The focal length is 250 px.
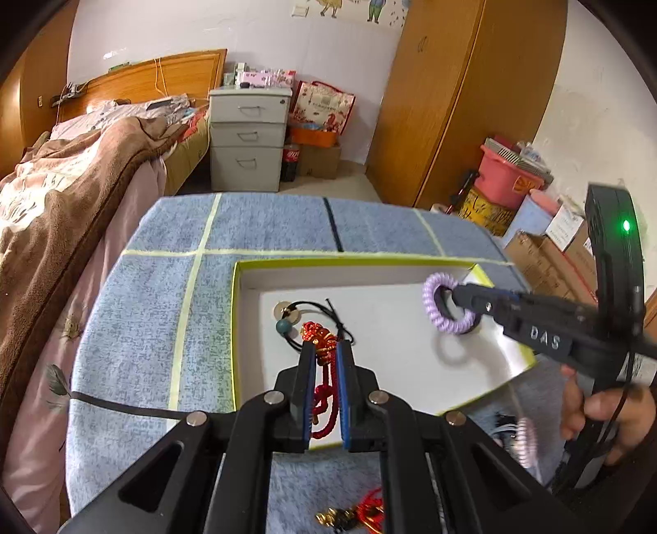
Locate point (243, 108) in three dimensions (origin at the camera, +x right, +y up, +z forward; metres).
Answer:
(-0.377, 0.809, 0.922)

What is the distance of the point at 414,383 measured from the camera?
0.620ft

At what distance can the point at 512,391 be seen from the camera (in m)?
0.194

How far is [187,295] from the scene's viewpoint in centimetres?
20.5

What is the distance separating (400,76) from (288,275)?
5.010 ft

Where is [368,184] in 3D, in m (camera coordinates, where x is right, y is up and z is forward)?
(0.302, 0.680, 1.631)

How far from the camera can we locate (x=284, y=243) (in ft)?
0.913

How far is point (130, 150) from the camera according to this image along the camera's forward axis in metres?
0.457

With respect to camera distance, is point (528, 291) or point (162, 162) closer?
point (528, 291)

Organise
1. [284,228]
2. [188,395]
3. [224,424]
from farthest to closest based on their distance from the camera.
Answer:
[284,228]
[188,395]
[224,424]

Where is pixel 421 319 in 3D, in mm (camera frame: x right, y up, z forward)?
(96, -37, 237)

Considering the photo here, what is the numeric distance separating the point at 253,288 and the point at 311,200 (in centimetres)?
18.2

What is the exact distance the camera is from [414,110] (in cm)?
98.5

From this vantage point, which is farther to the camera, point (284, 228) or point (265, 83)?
point (265, 83)

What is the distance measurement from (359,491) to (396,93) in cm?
165.6

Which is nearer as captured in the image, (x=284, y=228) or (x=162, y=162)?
(x=284, y=228)

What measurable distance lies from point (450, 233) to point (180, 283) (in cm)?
38.5

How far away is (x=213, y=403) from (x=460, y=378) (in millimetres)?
208

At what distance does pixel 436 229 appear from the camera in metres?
0.368

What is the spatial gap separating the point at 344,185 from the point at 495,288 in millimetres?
1524

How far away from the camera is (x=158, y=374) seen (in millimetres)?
152

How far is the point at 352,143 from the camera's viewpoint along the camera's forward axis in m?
1.578

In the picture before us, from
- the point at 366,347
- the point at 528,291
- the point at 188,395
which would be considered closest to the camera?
the point at 188,395
